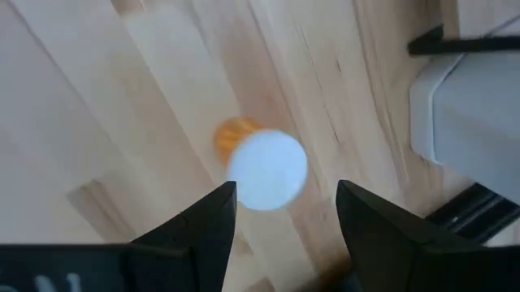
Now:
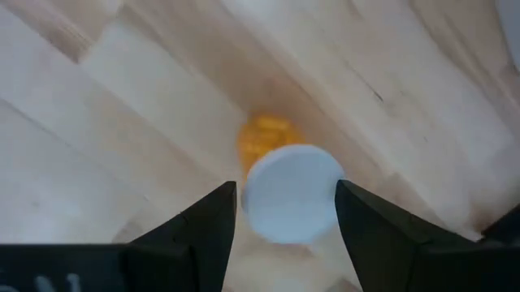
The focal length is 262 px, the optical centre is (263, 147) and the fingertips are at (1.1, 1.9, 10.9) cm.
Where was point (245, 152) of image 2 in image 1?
[222, 147]
